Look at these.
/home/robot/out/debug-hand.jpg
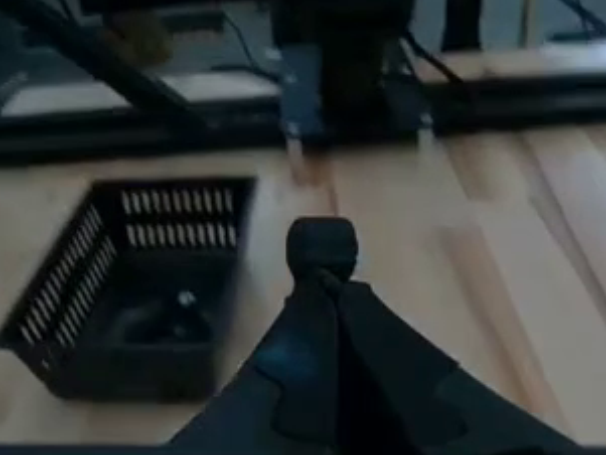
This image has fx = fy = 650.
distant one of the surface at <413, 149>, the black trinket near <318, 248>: the surface at <413, 149>
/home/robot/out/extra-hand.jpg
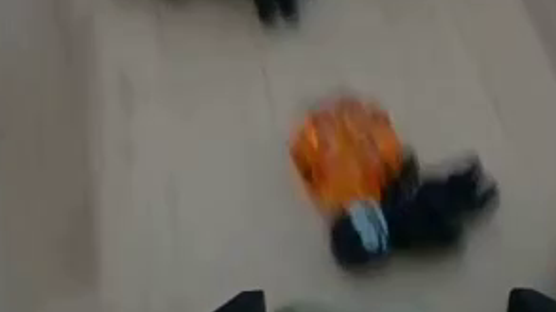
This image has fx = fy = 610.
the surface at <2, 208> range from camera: 13.2 cm
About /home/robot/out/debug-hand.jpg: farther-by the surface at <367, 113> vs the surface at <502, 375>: 20.2 cm
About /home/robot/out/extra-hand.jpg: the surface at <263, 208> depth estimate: 12.9 cm
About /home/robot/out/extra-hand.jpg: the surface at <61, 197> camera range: 13.3 cm
